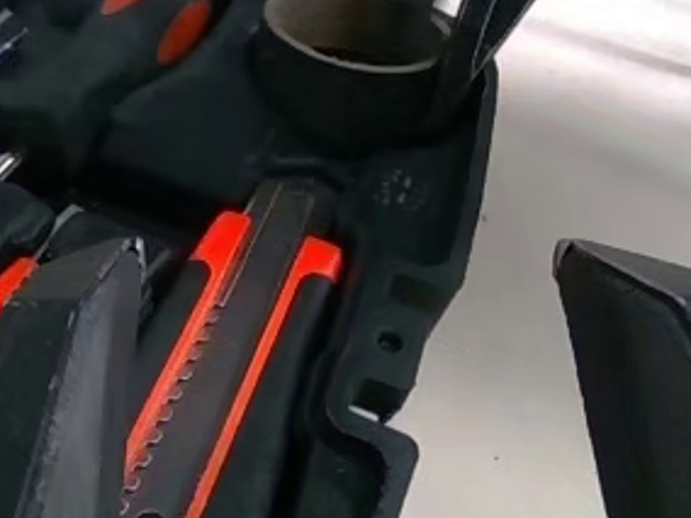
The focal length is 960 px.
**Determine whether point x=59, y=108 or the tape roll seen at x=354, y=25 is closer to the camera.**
Point x=59, y=108 and the tape roll seen at x=354, y=25 differ in depth, and the closer of them is point x=59, y=108.

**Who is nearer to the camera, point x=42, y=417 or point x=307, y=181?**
Of point x=42, y=417 and point x=307, y=181, nearest the camera position is point x=42, y=417.

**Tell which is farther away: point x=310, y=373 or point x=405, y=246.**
Seen from the camera, of point x=310, y=373 and point x=405, y=246 the further one is point x=405, y=246.

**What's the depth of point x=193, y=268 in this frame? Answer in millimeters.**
Looking through the camera, point x=193, y=268 is about 177 mm away.

